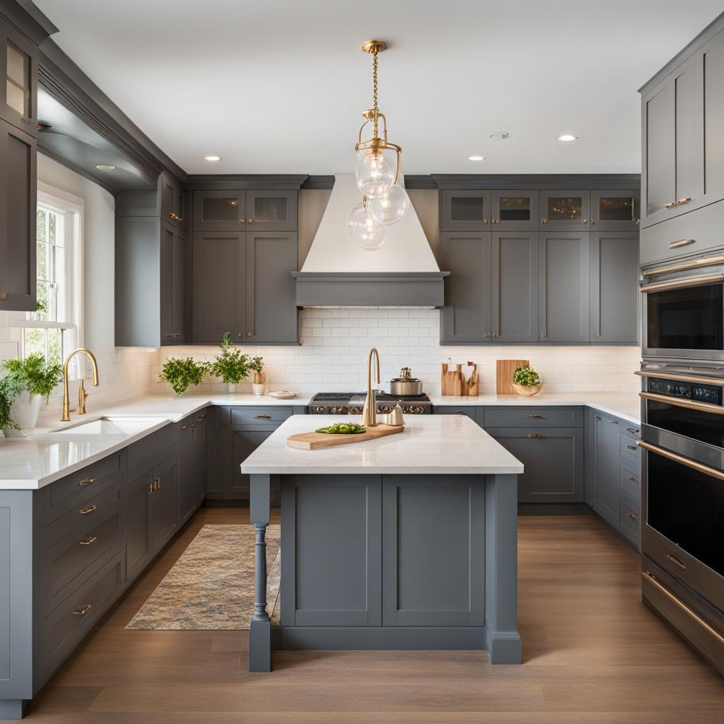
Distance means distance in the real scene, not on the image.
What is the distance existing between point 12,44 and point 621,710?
11.6ft

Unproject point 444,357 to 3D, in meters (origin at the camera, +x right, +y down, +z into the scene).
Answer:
(0.74, -0.04, 5.91)

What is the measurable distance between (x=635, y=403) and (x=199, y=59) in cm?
389

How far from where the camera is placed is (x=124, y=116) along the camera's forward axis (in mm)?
3988

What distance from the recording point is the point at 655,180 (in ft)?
10.9

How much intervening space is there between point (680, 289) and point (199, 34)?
2469mm

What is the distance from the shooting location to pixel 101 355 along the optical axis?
4.84 metres

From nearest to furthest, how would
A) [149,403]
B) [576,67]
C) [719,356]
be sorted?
1. [719,356]
2. [576,67]
3. [149,403]

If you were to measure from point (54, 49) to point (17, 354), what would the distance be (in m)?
1.66

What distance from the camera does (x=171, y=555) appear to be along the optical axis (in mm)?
4285

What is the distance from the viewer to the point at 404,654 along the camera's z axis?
2920mm

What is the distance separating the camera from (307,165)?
526 cm

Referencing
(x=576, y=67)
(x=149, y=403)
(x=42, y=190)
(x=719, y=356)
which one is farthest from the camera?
(x=149, y=403)

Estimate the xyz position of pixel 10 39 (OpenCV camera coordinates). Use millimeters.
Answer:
(-1420, -1306, 2650)

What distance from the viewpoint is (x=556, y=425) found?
17.1 feet

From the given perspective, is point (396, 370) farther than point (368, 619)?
Yes

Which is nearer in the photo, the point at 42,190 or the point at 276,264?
the point at 42,190

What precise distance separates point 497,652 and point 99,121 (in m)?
3.42

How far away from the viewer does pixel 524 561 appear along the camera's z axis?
165 inches

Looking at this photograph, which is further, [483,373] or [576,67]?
[483,373]

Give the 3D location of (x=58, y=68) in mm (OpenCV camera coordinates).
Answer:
(-1447, -1400, 3121)

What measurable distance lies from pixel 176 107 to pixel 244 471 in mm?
2422

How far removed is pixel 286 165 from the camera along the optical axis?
529 centimetres
